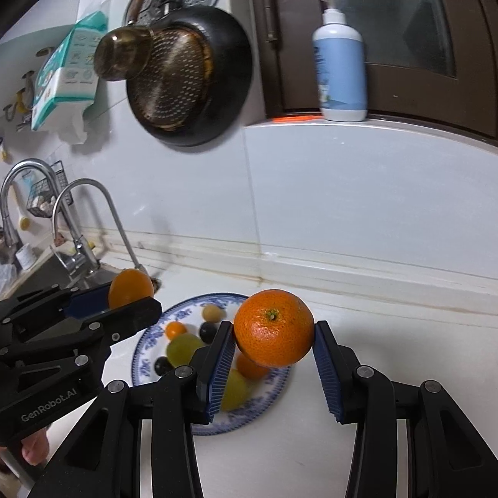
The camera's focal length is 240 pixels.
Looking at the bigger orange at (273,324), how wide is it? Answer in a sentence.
The bigger orange at (273,324) is approximately 1.5 inches in width.
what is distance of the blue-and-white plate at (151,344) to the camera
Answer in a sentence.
In this image, the depth of the blue-and-white plate at (151,344) is roughly 11.5 inches.
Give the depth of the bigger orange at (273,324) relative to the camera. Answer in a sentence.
The range from the camera to the bigger orange at (273,324) is 4.0 inches.
